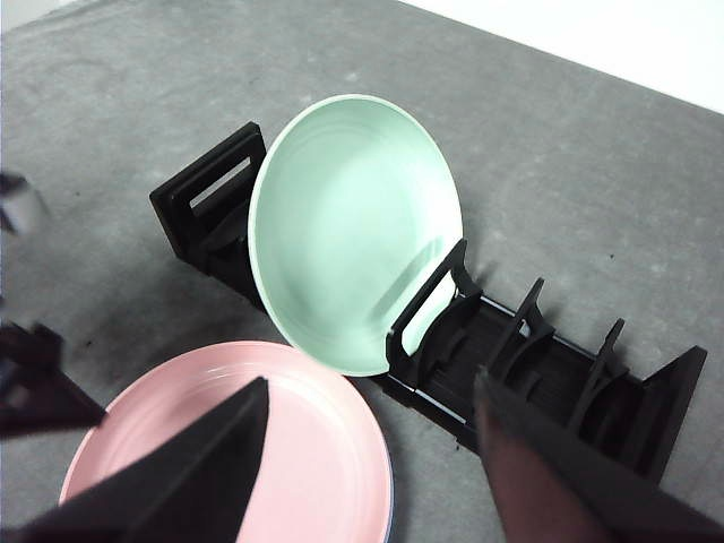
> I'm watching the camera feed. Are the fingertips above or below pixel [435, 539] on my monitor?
The fingertips appear above pixel [435, 539] in the picture.
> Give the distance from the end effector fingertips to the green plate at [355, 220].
I estimate 274 mm.
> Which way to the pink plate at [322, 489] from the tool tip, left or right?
Left!
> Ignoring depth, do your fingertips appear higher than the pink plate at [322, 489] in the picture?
Yes.
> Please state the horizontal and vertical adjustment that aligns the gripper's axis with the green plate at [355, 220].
Go 12 mm to the left and 33 mm down.
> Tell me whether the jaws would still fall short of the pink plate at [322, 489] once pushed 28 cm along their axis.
No.
